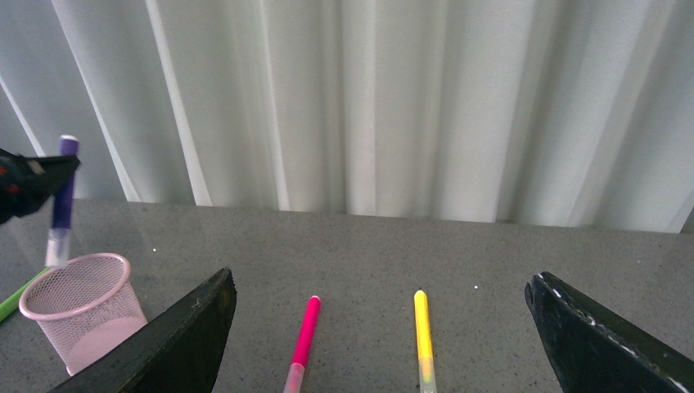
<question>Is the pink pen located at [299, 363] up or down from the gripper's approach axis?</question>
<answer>down</answer>
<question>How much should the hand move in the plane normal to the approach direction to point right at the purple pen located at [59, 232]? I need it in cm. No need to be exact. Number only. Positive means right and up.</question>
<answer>-31, -14</answer>
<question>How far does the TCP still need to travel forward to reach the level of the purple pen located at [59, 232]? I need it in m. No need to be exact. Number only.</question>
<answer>0.23</answer>
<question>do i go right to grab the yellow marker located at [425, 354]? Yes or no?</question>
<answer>yes</answer>
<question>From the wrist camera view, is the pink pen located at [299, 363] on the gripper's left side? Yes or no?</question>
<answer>yes</answer>
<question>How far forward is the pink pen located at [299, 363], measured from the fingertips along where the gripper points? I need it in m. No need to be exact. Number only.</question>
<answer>0.19</answer>
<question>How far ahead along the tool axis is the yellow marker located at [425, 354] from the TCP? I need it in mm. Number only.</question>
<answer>200</answer>
